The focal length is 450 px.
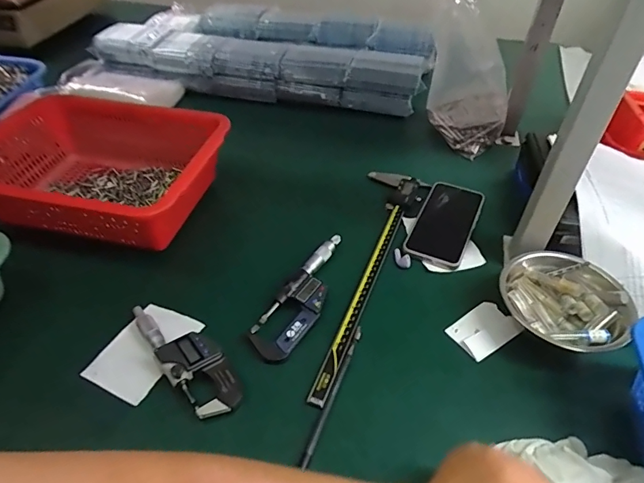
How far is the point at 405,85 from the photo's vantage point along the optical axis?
80.8 cm

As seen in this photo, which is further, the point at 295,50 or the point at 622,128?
the point at 295,50

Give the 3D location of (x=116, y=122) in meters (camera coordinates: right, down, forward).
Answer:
(-0.321, -0.185, 0.694)

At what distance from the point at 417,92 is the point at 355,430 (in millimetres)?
617

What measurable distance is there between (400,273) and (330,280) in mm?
86

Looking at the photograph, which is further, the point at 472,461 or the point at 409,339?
the point at 409,339

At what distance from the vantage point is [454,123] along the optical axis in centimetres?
75.9

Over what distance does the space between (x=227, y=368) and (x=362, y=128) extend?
572mm

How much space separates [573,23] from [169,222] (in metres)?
0.65

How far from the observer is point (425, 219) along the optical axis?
2.801ft

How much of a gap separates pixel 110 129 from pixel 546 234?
2.116 ft

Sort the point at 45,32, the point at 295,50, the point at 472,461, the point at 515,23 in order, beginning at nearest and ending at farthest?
the point at 472,461, the point at 515,23, the point at 295,50, the point at 45,32

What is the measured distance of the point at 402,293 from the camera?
0.53 meters

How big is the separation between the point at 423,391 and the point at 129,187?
50.2 centimetres

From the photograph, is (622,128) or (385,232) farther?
(622,128)

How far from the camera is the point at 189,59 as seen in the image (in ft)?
2.87

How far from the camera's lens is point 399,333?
47.9cm

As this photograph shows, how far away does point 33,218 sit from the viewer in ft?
1.92

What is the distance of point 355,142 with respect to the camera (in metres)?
0.86

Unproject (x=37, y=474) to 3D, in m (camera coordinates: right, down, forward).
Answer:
(-0.155, 0.127, 0.243)

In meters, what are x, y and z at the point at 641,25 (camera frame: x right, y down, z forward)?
(0.254, -0.172, 0.354)

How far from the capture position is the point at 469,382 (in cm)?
44.3

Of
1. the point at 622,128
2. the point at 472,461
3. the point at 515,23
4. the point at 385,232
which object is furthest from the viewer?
the point at 515,23
